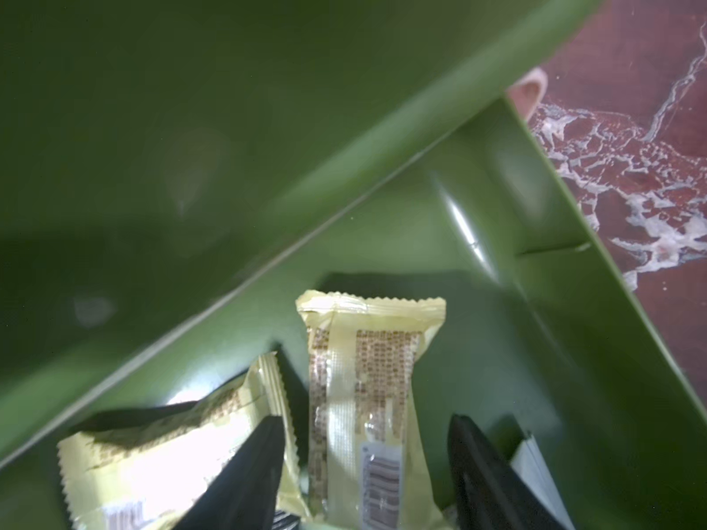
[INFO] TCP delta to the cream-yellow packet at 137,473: left: 0.078 m, down: 0.018 m, back: 0.003 m
